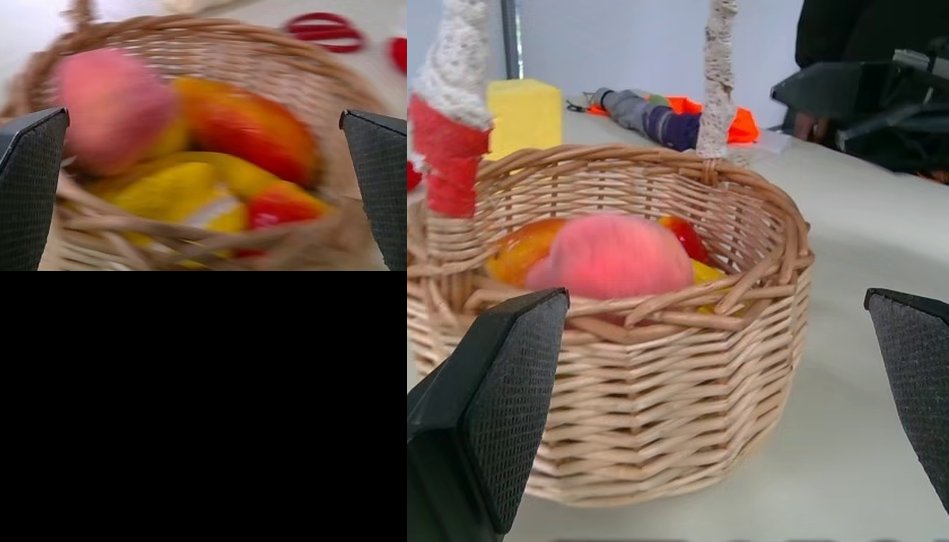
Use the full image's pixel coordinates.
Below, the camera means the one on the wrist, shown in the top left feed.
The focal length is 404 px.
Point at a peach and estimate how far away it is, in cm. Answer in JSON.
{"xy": [111, 109], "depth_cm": 20.6}
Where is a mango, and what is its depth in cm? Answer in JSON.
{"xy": [241, 122], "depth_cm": 26.5}
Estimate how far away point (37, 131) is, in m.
0.08
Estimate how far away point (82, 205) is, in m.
0.14
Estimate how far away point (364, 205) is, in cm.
9.3
